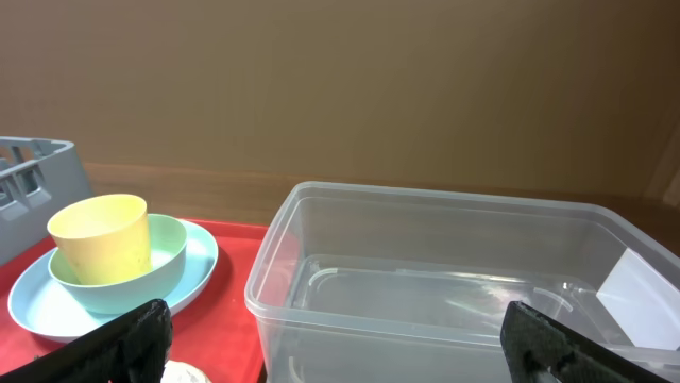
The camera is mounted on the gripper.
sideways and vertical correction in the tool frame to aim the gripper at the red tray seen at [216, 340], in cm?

left by 10.6; down by 17.1

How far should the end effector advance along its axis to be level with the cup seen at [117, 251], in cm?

16.7

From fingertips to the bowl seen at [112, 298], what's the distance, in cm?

27.5

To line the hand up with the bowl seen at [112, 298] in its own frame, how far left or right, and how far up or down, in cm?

left by 19.0; down by 13.1

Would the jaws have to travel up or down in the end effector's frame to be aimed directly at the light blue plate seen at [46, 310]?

down

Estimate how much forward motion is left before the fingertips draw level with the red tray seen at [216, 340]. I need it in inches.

5.7

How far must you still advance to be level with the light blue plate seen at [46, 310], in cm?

16.4

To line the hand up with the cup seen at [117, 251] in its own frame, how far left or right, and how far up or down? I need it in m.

left by 0.186; down by 0.095

